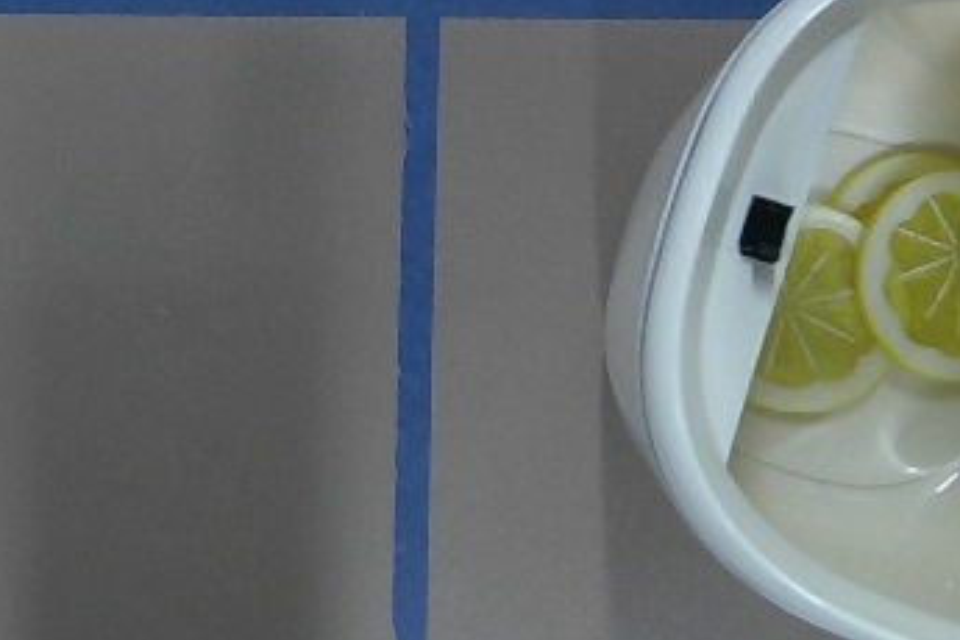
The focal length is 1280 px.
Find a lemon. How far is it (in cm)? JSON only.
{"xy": [958, 262], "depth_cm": 35.3}
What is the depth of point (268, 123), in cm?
38.2
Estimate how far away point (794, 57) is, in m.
0.241
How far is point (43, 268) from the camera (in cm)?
38.4
